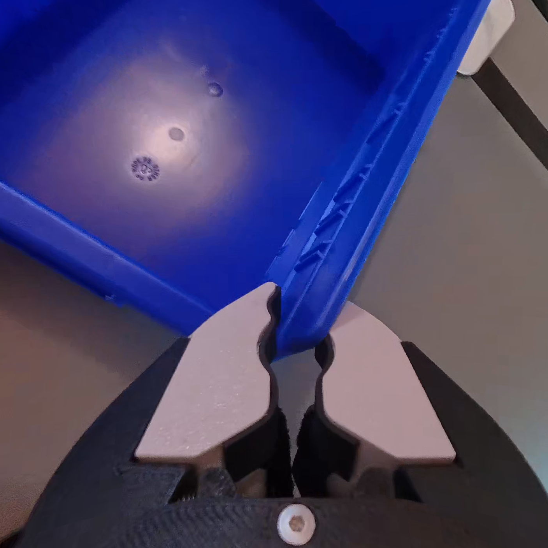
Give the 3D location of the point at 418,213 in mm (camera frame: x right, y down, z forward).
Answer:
(122, -48, 259)

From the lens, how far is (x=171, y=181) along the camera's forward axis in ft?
0.654

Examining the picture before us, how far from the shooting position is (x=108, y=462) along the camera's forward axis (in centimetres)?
6.1

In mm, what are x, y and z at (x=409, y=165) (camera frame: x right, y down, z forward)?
(55, -43, 128)

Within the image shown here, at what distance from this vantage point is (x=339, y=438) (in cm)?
6.4

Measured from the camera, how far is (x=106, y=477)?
0.191 ft

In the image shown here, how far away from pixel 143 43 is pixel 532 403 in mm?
395

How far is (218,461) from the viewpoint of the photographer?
6.2 centimetres

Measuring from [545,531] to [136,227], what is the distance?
198 mm

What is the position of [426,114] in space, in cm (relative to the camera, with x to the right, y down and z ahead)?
(6.6, -6.7, 13.9)

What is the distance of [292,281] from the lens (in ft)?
0.469

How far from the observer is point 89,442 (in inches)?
2.56

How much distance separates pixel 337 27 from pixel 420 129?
0.190 meters

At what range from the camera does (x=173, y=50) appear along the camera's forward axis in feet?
0.727

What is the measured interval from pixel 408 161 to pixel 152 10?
19.8 cm

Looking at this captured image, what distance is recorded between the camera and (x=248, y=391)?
0.249ft
